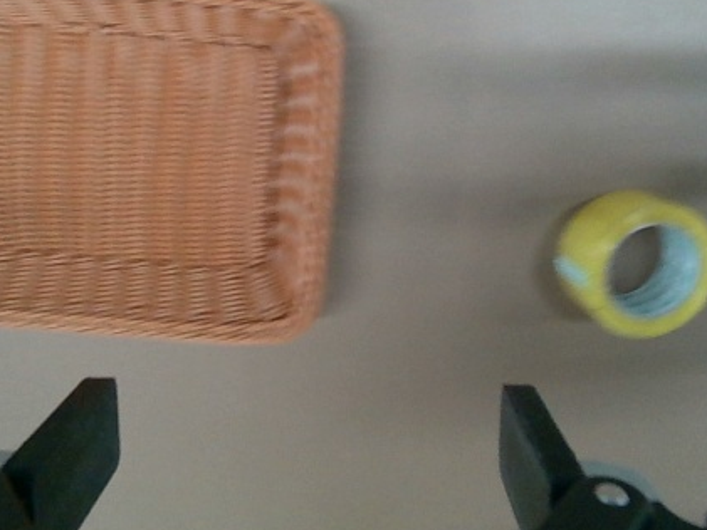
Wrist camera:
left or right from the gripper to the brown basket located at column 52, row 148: left
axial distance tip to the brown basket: 32 centimeters
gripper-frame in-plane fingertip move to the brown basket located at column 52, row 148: 21 centimeters to the left, then 5 centimeters up
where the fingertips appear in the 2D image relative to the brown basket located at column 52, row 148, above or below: below
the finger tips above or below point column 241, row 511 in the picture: above
